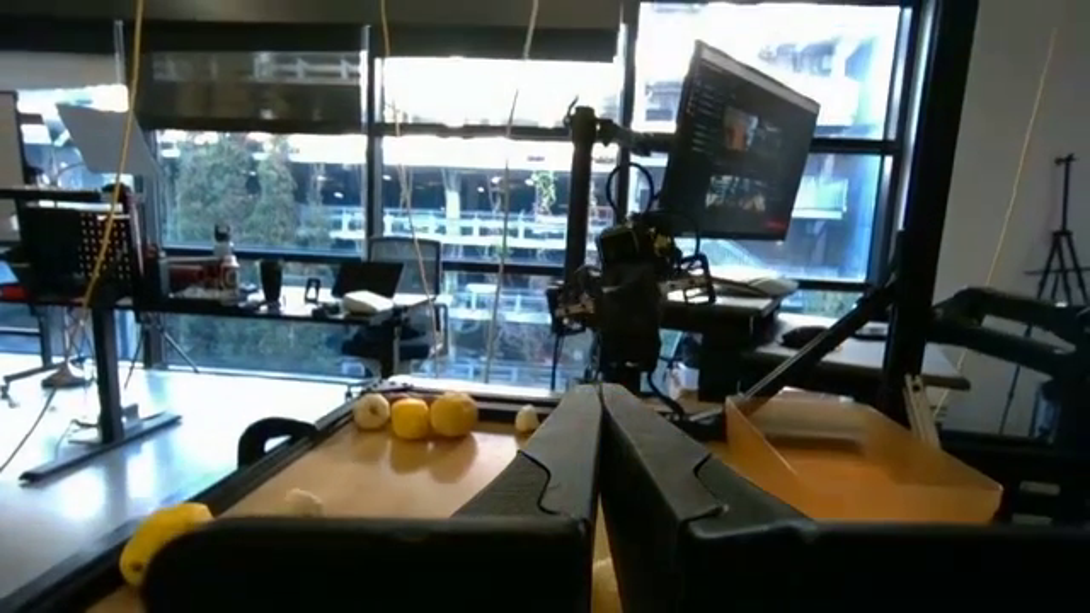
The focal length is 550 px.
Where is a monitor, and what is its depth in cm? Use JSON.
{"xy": [746, 120], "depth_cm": 118.8}
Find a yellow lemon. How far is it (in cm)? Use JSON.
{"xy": [167, 516], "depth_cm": 40.8}
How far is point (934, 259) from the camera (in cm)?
67.4
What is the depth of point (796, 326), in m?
1.208
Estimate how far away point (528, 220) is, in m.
3.471
